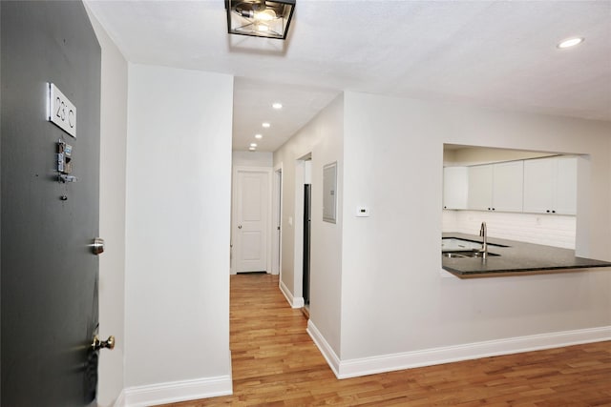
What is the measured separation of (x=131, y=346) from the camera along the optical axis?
88.1 inches

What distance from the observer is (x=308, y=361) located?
2.89 metres

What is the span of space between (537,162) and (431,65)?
3.25 meters

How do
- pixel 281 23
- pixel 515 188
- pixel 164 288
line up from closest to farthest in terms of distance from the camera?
1. pixel 281 23
2. pixel 164 288
3. pixel 515 188

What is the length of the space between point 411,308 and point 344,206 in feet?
3.75

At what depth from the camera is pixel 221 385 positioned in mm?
2373

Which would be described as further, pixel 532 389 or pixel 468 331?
pixel 468 331

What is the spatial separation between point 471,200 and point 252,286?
4080 mm

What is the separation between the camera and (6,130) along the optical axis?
0.53m

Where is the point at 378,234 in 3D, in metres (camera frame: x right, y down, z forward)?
(0.65, 0.28, 2.77)

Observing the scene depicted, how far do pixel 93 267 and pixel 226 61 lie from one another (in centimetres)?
160

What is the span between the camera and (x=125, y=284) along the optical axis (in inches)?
87.2

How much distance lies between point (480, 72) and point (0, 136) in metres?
2.60

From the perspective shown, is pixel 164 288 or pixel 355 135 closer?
pixel 164 288

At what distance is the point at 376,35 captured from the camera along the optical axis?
1.77 meters

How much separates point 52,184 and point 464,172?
19.5ft

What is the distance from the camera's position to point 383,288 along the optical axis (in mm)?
2787

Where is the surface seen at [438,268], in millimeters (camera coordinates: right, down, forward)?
(1232, 601, 2896)

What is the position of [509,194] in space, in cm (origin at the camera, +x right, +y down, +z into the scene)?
(309, -13, 474)

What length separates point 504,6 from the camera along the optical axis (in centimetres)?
148

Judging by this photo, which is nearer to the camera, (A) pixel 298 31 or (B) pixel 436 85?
(A) pixel 298 31

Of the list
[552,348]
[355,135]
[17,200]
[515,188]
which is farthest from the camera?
[515,188]

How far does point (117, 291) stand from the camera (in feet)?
6.81
